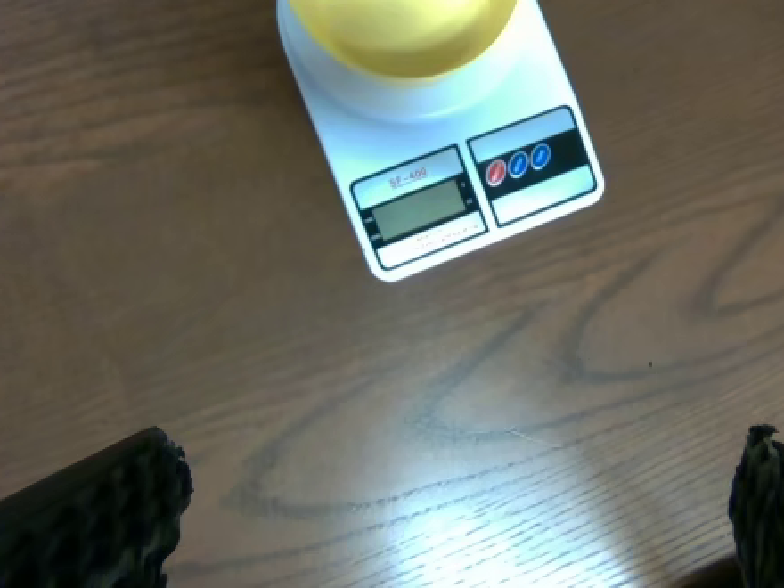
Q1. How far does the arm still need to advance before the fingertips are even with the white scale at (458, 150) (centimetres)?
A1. The white scale at (458, 150): 26.6 cm.

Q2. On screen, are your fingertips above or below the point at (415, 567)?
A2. The fingertips appear above the point at (415, 567) in the shot.

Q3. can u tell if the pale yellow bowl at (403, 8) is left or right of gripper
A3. Left!

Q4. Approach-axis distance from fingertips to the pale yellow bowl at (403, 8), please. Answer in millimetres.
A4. Estimated 282 mm.

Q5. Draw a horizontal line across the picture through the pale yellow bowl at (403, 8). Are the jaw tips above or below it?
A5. In the picture, the jaw tips are below the pale yellow bowl at (403, 8).

